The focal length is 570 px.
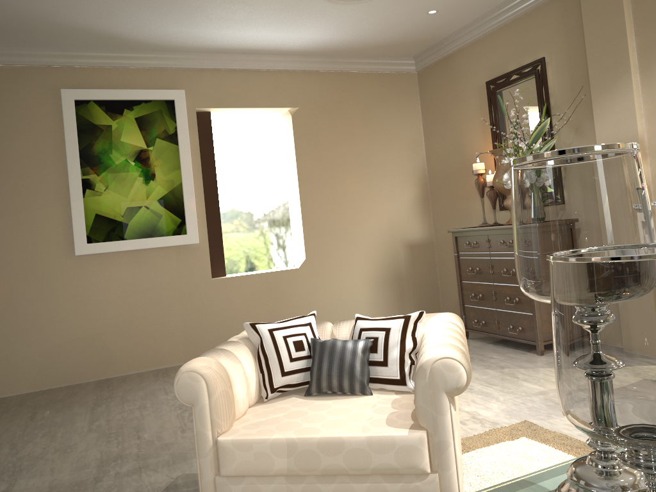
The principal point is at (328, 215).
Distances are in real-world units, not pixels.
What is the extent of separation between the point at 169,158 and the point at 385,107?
77.5 inches

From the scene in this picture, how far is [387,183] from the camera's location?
5.05 meters

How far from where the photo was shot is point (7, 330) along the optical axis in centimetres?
382

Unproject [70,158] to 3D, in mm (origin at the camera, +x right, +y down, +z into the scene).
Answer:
(-1810, -401, 3992)

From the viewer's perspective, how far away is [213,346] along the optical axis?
4358mm

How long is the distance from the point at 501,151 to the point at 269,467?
2.92 metres

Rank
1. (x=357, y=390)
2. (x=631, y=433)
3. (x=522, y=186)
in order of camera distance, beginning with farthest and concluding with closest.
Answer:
(x=357, y=390) → (x=522, y=186) → (x=631, y=433)

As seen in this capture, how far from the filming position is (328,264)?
478 centimetres

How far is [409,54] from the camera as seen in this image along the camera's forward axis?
16.7 ft

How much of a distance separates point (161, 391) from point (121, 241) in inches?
45.3

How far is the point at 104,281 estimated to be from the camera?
4.08 m

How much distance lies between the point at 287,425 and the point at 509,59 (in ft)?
11.1

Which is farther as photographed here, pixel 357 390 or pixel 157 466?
pixel 157 466

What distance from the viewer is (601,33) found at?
3337 millimetres

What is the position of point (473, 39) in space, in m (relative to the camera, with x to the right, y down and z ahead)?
(1.14, -1.37, 4.42)

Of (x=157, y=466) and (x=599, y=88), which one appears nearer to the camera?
(x=157, y=466)

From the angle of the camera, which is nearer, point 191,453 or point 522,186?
point 522,186

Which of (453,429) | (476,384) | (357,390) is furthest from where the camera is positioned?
(476,384)

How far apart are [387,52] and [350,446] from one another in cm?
402

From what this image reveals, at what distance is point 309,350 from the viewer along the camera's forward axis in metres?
1.93

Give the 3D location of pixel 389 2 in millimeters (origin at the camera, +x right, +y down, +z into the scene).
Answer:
(416, -1433, 3821)

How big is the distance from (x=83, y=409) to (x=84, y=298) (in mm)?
951

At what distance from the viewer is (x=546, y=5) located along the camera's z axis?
12.4ft
